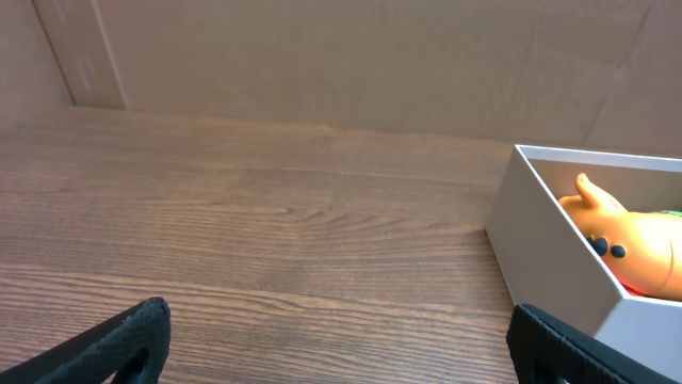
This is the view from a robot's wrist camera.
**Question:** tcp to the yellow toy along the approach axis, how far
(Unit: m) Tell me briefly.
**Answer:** Around 0.125 meters forward.

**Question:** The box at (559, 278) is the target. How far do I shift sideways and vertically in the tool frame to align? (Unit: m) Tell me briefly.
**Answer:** Go 0.148 meters to the right and 0.082 meters down.

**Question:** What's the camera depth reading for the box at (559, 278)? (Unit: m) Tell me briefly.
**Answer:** Somewhere near 0.233 meters.

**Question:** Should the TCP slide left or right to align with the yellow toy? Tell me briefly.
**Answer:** Going by the photo, right.

